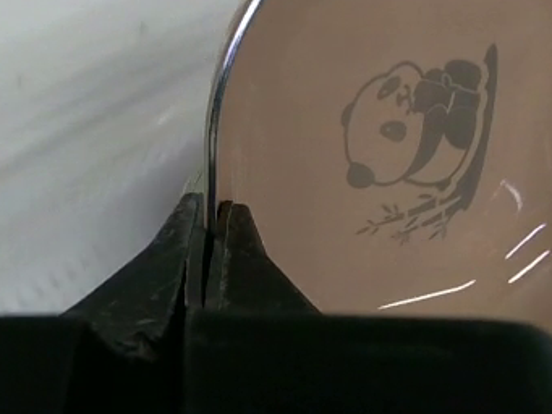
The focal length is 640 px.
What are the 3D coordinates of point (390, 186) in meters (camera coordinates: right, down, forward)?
(0.034, -0.006, 0.192)

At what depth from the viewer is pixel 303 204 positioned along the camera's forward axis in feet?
0.588

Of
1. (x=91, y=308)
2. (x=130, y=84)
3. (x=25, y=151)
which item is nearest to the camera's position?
(x=91, y=308)

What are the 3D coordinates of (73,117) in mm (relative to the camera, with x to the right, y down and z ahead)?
(-112, -50, 344)

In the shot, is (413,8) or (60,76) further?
(60,76)

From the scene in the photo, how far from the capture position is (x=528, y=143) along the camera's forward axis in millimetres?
210

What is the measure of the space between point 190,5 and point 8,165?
5.78 inches

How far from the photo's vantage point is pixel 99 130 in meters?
0.350

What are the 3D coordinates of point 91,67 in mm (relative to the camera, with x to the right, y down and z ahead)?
(-105, -79, 350)

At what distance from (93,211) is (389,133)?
0.207m

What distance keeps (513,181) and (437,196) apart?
1.20 inches

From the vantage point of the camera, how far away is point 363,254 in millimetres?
195

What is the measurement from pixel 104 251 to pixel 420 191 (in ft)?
0.673

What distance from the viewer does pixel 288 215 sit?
0.582 feet

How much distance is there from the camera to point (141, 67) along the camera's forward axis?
36.5cm

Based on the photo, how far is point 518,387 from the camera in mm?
34

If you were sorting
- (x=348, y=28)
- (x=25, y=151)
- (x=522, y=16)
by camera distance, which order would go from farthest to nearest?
(x=25, y=151), (x=522, y=16), (x=348, y=28)

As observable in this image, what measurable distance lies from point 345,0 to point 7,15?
23.9 centimetres

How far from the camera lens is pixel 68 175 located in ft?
1.110

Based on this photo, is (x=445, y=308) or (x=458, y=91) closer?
(x=458, y=91)

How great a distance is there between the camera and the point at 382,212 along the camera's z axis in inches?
7.65

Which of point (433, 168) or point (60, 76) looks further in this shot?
point (60, 76)

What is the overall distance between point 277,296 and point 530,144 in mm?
151
